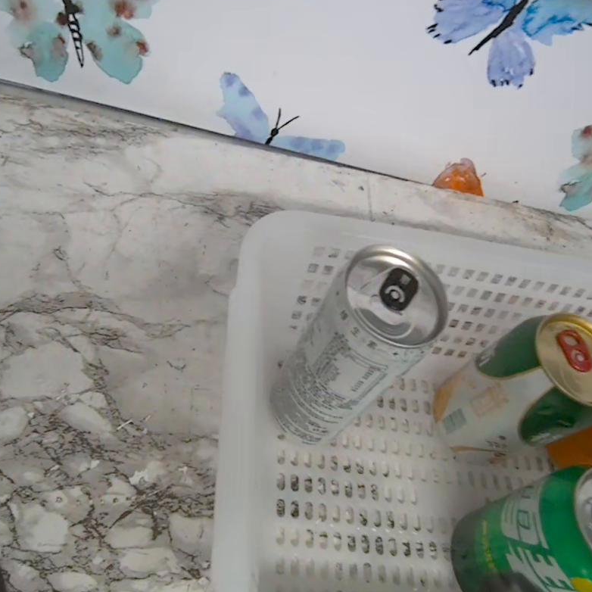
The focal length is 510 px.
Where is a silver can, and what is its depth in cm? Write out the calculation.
Location: (379, 320)
Edge pixels: (312, 318), (397, 376)
Apparent size = sqrt((397 - 312)**2 + (376 - 318)**2) = 103 px
Real size ~ 4.8 cm
Distance from the camera = focal length * real size / apparent size = 510 * 4.8 / 103 = 23.8 cm
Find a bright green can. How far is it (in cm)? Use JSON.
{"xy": [587, 531], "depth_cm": 23.7}
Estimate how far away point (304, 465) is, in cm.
34.2
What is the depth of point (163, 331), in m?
0.379
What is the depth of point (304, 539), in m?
0.319
